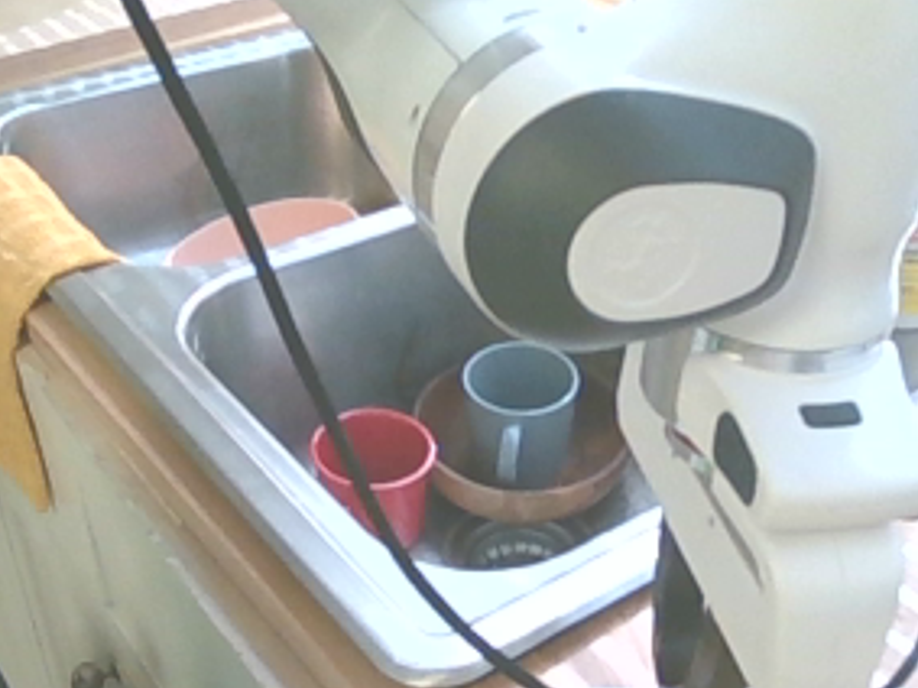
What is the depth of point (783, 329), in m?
0.430
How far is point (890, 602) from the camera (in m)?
0.433
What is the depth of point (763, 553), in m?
0.431
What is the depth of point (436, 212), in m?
0.392
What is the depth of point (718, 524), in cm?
49.2
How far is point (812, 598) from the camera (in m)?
0.426
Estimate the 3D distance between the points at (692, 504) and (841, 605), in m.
0.100
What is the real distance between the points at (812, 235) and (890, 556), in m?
0.112
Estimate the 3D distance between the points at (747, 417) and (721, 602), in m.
0.094
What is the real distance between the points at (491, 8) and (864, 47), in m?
0.117
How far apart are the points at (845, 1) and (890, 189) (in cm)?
6.4
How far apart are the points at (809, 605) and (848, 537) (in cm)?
2.6
